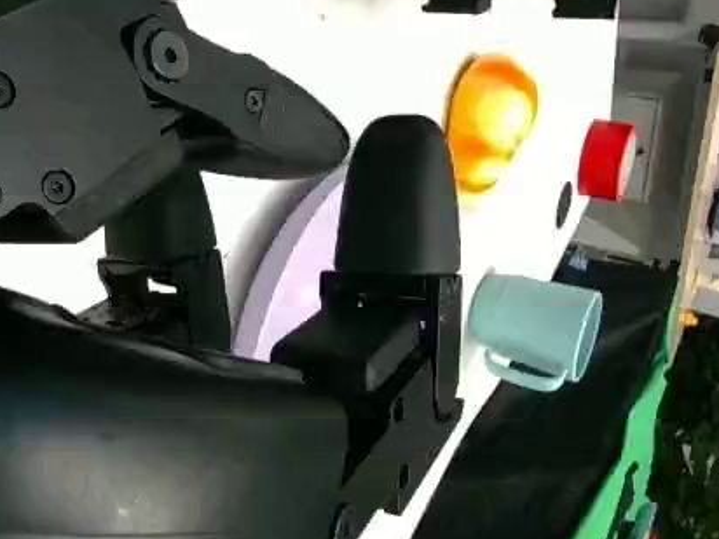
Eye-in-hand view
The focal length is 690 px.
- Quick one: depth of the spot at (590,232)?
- 253.0 centimeters.
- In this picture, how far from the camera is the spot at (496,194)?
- 57.9 centimeters.
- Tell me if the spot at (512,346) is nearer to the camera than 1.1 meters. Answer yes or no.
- Yes.
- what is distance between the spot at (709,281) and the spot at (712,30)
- 93.5 centimeters.
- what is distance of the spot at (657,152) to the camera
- 228.3 centimeters.
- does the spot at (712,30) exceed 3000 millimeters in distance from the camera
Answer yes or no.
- No.
